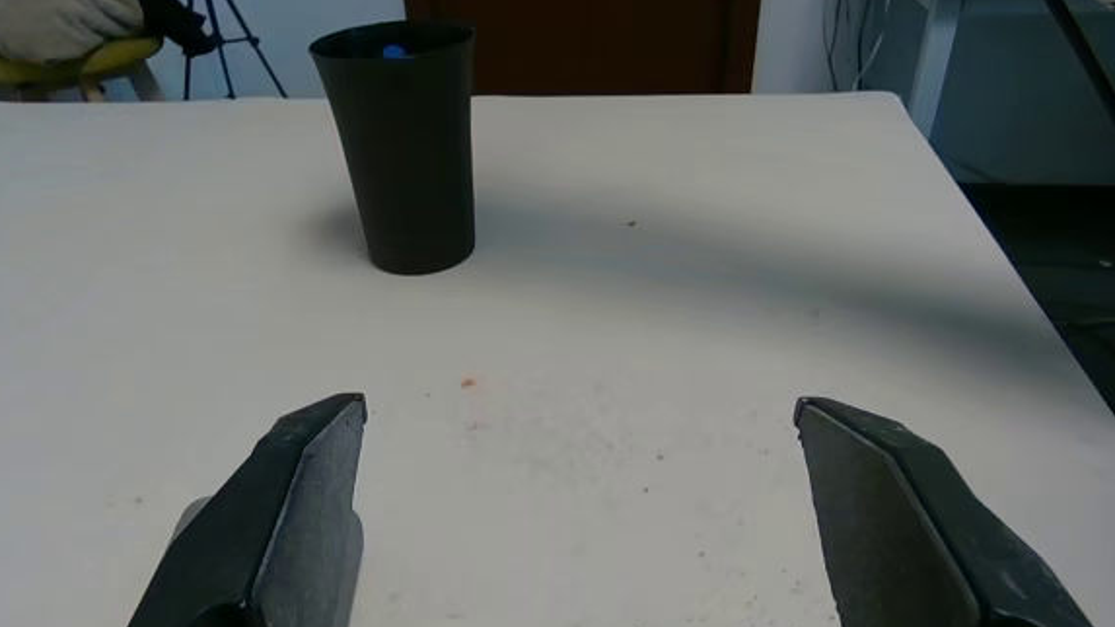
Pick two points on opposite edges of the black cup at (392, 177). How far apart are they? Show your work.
Actual size ≈ 12.9 cm
Edges: (392, 22), (392, 271)
Size in the image = 271 - 22 = 249 px
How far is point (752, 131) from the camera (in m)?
0.538
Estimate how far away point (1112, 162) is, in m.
1.813
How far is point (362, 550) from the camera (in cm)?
24.8
